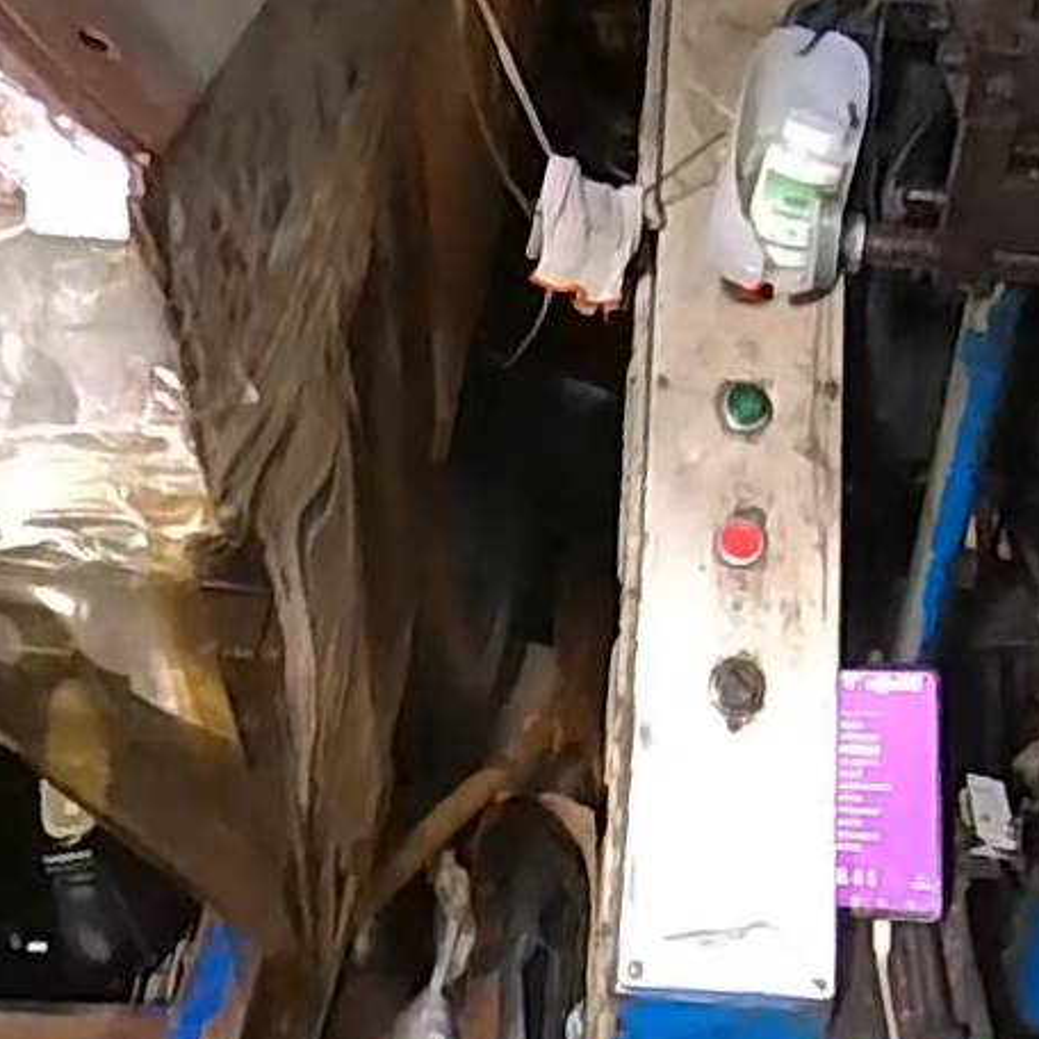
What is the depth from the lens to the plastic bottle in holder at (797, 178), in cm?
89.0
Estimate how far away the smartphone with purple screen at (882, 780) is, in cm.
90.0
